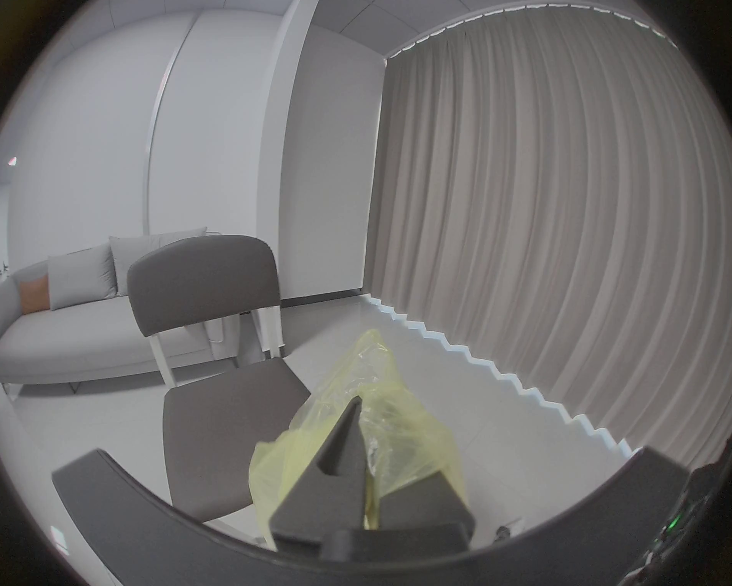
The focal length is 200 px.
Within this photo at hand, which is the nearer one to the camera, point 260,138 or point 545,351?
point 260,138

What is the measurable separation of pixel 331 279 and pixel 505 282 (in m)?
1.607

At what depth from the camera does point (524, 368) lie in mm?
1060

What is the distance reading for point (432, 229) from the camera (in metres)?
1.537

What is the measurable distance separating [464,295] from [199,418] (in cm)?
152.9

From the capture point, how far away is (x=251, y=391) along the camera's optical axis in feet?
1.441

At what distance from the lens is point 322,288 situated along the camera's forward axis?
208.6 cm

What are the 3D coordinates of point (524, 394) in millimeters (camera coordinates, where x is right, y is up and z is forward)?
(1023, -659, 992)

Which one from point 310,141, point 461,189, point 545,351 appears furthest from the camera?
point 310,141

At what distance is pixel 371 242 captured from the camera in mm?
2157

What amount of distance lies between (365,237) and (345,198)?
48.7cm

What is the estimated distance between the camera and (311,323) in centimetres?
168.3

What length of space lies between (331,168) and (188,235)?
135.5cm

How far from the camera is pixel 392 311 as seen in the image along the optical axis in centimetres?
203.9

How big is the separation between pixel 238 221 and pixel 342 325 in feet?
4.016

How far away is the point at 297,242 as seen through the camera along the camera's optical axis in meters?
1.771

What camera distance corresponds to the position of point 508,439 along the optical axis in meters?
0.715

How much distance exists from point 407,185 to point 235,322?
1.716m

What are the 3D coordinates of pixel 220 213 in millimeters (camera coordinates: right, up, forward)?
(-1128, 618, 1285)

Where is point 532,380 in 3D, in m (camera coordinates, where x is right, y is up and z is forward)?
(1.067, -0.560, 0.986)

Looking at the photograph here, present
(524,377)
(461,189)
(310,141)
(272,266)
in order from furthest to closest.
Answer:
(310,141) > (461,189) > (524,377) > (272,266)

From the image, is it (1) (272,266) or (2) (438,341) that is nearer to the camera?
(1) (272,266)
